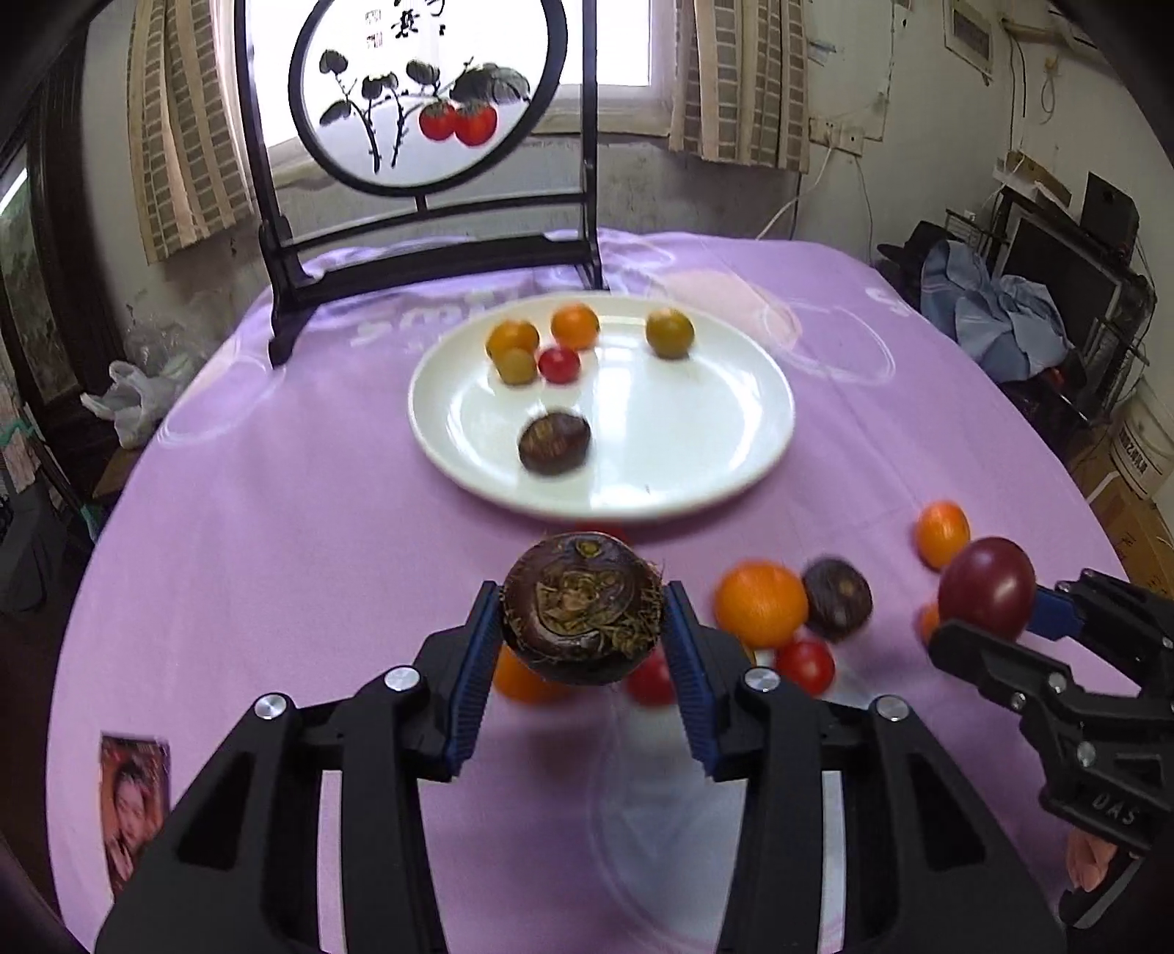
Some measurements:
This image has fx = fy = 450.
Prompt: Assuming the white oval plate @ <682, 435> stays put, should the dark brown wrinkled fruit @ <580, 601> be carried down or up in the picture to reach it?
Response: up

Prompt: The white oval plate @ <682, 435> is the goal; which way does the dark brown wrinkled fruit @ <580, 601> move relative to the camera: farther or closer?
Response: farther

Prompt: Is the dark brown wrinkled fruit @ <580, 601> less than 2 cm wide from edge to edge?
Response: nope

